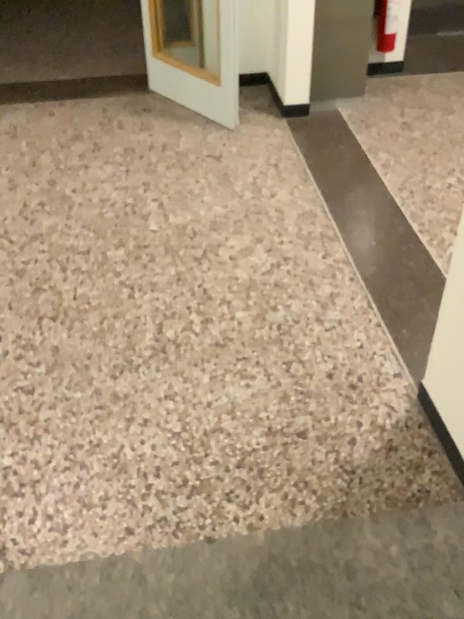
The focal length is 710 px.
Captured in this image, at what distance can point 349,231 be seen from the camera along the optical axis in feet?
12.5

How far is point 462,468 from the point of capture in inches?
100

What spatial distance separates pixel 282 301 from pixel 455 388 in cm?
107

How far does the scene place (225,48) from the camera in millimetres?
4750

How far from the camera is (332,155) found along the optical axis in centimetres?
447

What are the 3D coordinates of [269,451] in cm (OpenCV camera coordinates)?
(14, 53, 270)

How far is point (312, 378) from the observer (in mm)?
2988

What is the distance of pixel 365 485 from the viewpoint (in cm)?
255

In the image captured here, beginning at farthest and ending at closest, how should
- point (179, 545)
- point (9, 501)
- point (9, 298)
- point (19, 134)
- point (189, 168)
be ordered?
point (19, 134)
point (189, 168)
point (9, 298)
point (9, 501)
point (179, 545)

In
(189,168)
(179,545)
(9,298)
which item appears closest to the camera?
(179,545)

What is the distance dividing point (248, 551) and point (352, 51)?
359 cm

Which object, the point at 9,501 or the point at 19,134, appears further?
the point at 19,134

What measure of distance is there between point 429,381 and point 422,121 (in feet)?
8.89

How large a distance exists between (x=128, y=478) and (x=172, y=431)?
26 cm

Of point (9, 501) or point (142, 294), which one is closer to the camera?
point (9, 501)

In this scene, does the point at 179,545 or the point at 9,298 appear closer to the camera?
the point at 179,545

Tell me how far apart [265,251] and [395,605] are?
2112 mm

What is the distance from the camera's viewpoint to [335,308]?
3.33 m

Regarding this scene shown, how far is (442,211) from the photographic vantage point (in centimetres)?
396

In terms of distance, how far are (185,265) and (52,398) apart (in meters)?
1.04

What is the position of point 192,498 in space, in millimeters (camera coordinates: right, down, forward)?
(-140, 669, 2543)

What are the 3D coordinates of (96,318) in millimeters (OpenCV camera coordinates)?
(-630, 41, 3315)

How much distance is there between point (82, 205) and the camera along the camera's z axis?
407 centimetres
